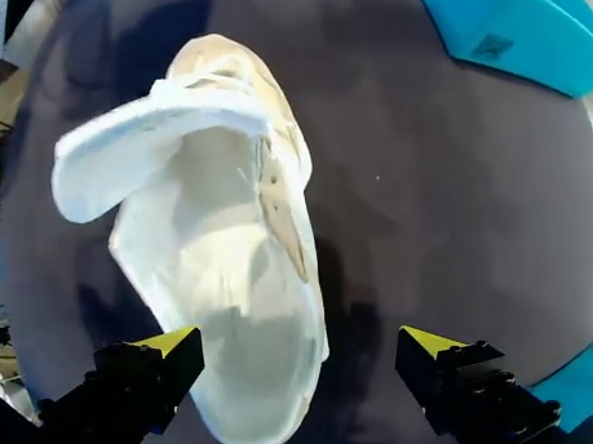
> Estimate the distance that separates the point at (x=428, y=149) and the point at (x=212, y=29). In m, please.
0.263
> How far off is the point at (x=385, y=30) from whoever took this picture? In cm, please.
23.7
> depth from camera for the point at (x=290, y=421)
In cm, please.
10.3
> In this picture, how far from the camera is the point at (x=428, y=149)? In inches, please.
8.8
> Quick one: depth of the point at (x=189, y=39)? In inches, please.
9.4
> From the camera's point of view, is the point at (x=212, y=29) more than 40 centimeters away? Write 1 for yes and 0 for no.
0
